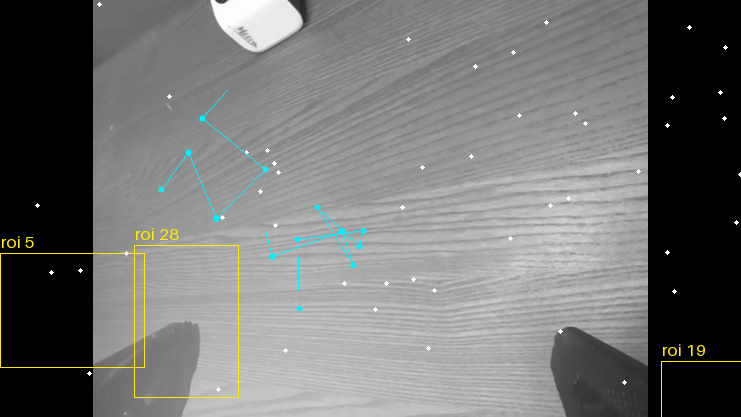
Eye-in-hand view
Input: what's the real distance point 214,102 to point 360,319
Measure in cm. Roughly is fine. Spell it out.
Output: Thirty-five centimetres.
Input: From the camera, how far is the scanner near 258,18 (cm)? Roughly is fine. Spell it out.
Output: Forty-one centimetres.
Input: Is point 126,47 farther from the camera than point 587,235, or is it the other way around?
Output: Point 126,47.
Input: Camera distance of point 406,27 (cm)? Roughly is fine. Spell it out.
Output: Thirty-five centimetres.
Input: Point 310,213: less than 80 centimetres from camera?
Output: Yes.
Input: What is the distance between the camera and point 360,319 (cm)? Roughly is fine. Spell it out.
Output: Thirty-two centimetres.
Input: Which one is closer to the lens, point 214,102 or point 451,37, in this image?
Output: Point 451,37.
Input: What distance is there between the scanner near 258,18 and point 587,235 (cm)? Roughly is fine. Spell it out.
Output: Thirty-eight centimetres.
